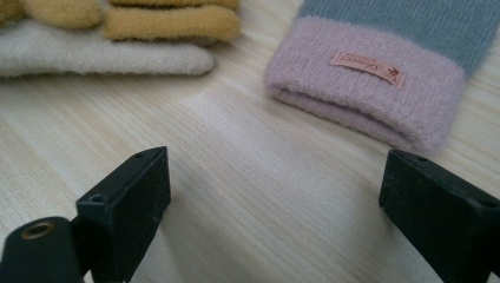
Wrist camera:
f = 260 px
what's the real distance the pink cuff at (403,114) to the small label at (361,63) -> 2.9 cm
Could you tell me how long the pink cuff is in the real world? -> 7.9 cm
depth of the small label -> 11.1 cm
